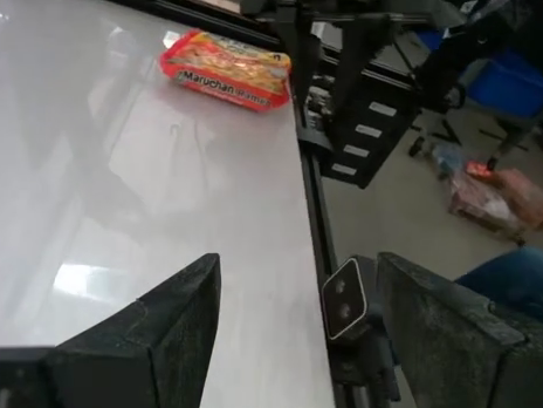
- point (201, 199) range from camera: 29.7 centimetres
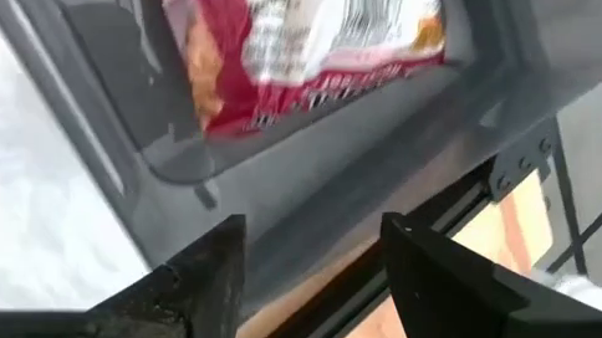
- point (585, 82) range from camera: 20.5 centimetres
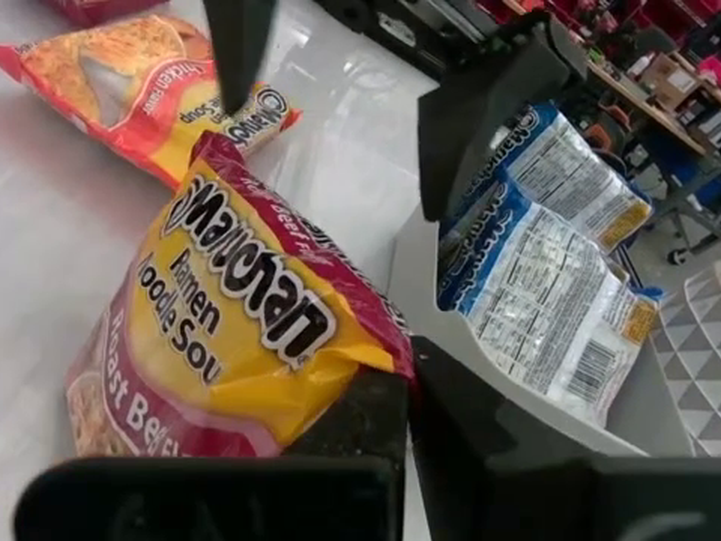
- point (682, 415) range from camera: 26.0 centimetres
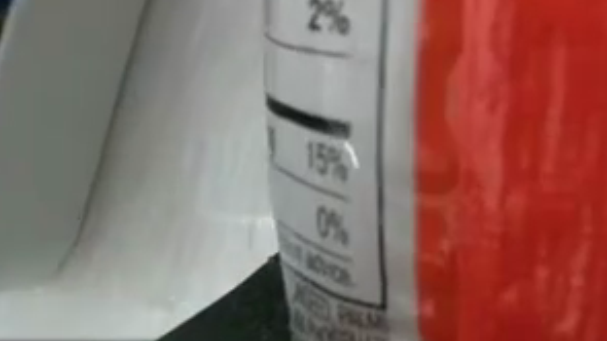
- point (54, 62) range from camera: 17.8 centimetres
